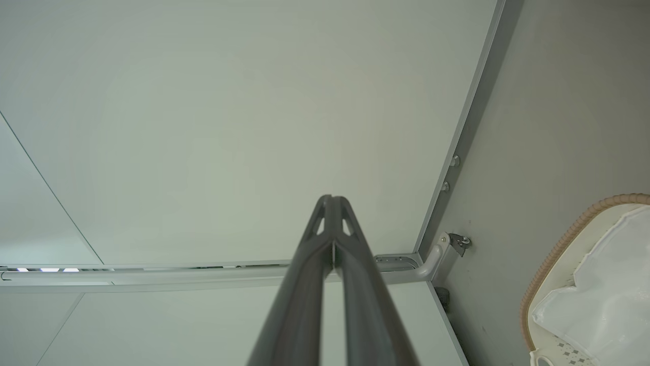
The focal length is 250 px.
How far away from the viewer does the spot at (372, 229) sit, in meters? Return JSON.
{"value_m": 0.871}
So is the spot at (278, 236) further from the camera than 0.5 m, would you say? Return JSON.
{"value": true}
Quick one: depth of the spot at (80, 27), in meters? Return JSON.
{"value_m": 0.472}
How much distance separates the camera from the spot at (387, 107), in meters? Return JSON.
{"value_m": 0.631}
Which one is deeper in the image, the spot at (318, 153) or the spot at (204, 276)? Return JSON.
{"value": "spot at (204, 276)"}
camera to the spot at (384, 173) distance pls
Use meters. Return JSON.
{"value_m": 0.744}
